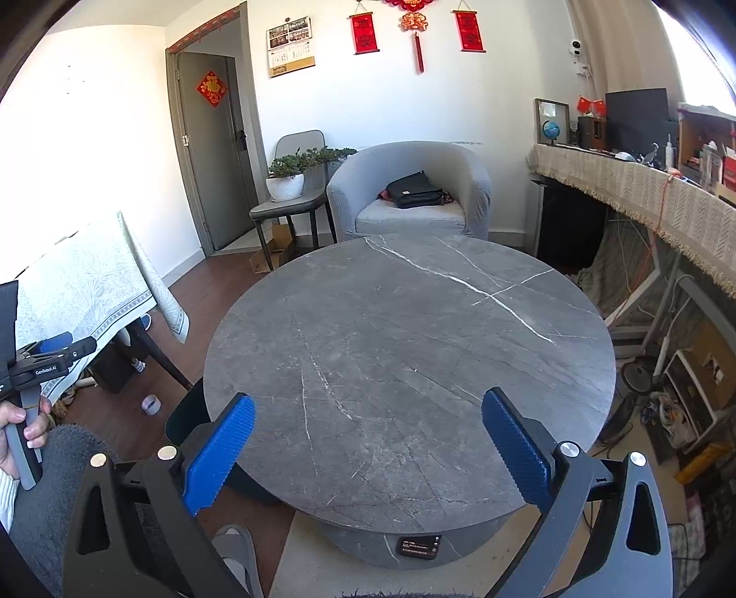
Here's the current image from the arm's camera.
Input: Could you estimate how much farther the point at (246, 108) is from the camera than the point at (316, 249)? Give it in centimetres. Roughly is fine.
Output: roughly 67 centimeters
Input: In three-dimensional space, how far apart are the point at (244, 173) and the point at (557, 352)? Give it in centimetres. Roughly is fine.
Output: roughly 304 centimeters
Input: What is the depth value of the point at (557, 352)? Give it in centimetres. Roughly is fine.
Output: roughly 23 centimeters
